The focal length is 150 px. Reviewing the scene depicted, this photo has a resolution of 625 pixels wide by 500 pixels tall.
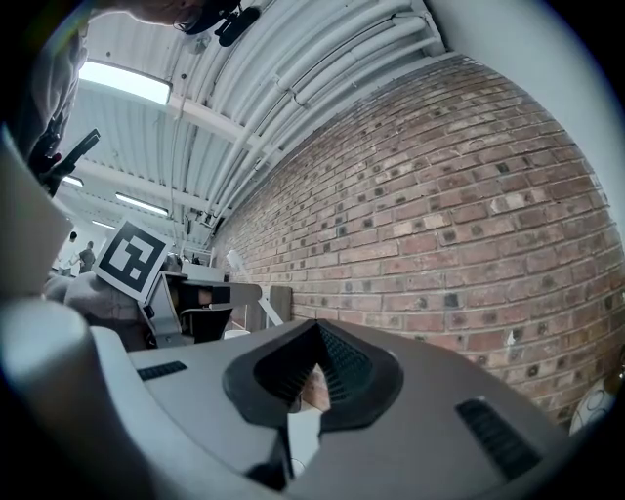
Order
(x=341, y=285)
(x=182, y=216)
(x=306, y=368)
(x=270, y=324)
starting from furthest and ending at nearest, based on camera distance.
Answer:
(x=182, y=216), (x=270, y=324), (x=341, y=285), (x=306, y=368)

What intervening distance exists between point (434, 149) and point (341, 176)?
0.431 m

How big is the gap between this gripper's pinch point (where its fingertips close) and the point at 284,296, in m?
0.656

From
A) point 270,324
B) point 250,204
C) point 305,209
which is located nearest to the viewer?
point 270,324

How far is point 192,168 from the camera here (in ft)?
5.502

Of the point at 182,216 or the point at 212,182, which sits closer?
the point at 212,182

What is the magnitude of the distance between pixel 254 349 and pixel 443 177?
620mm

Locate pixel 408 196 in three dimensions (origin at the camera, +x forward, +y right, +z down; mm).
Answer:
(448, 324, -186)

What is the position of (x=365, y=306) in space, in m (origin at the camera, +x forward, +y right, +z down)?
(0.477, 0.173, 0.193)

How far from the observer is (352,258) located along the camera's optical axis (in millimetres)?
560

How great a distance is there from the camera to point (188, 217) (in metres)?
2.597

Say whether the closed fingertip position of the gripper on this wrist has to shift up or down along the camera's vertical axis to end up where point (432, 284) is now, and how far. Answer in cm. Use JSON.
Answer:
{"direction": "down", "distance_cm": 4.5}

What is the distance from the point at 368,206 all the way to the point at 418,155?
0.284 metres

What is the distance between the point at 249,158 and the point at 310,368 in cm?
164.0

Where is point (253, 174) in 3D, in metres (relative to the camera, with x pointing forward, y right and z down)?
(1.432, -0.672, -0.825)

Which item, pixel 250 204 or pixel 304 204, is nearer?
pixel 304 204

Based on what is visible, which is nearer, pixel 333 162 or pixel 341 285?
pixel 341 285

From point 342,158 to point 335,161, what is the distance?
0.151ft

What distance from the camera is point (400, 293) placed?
40.9 centimetres

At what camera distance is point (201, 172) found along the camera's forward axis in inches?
70.01

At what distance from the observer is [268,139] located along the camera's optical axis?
3.440ft

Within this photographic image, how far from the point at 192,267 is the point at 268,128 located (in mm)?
1528

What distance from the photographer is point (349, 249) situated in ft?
1.899

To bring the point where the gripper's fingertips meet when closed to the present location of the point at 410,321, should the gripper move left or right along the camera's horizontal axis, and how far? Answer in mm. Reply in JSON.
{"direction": "right", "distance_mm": 287}

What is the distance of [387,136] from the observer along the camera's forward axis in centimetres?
54.8

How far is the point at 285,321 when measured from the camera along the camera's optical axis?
69.2cm

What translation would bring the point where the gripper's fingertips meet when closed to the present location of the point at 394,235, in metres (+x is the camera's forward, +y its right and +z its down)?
(0.356, 0.272, -0.102)
